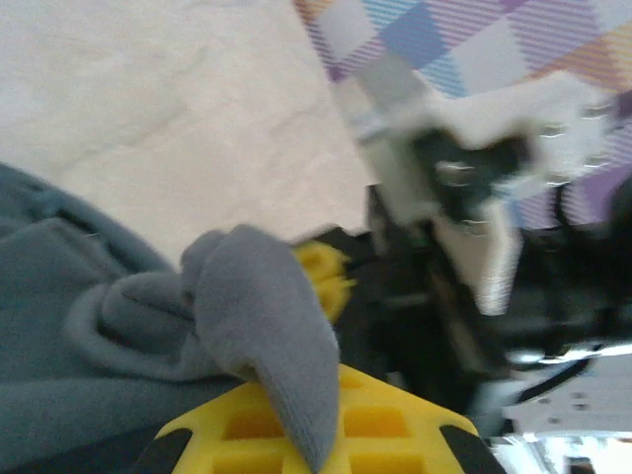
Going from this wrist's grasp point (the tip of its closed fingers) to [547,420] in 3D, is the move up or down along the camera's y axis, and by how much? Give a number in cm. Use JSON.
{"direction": "down", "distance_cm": 13.7}

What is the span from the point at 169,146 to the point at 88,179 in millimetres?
87

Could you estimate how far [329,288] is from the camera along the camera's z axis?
0.481 ft

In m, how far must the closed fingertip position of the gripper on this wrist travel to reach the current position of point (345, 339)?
0.04

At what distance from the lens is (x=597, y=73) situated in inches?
20.18

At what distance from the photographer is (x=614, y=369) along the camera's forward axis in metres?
0.36

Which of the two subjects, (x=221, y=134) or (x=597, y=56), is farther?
(x=597, y=56)

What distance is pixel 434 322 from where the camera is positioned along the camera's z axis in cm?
13.7

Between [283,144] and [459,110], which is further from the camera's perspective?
[283,144]

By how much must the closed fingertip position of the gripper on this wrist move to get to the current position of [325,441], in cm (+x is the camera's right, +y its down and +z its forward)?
(0.1, -0.4, -3.5)

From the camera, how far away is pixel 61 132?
11.94 inches

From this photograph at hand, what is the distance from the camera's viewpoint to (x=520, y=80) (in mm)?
561

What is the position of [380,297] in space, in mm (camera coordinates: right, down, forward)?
(25, 21, 140)

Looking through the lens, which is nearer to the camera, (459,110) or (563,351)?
(459,110)

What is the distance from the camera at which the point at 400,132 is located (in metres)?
0.10

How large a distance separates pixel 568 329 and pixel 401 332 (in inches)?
2.52

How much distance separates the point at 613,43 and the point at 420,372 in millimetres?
582

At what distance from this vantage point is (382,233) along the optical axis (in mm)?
161

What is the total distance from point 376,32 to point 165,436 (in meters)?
0.70

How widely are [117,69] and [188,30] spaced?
12.0cm

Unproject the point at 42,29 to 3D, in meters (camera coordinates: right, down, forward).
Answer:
(-0.221, -0.173, 0.317)

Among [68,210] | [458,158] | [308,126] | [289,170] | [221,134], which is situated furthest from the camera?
[308,126]

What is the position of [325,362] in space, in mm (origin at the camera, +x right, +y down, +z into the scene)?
(3, 22, 69)

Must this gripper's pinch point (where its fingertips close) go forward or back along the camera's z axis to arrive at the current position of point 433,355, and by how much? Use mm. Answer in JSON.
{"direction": "forward", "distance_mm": 42}

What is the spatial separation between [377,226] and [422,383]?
0.07 metres

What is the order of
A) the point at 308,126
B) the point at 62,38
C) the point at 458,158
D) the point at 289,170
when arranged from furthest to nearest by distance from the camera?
the point at 308,126 > the point at 289,170 > the point at 62,38 > the point at 458,158

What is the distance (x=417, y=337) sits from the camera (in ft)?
0.46
